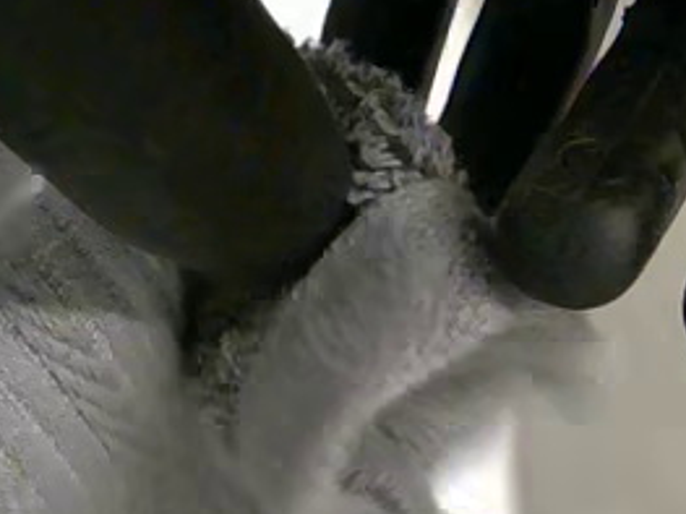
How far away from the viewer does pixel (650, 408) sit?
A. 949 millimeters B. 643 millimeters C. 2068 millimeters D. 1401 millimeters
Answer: B
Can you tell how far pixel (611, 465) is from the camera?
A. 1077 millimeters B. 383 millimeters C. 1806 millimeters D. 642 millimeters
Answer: D
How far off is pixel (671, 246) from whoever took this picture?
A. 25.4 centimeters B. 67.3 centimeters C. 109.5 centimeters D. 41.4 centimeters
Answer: B
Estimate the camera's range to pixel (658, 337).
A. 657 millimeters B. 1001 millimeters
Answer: A
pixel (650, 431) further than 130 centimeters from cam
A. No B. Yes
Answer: A
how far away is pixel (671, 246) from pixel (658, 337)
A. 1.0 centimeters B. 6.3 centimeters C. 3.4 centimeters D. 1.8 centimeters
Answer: B
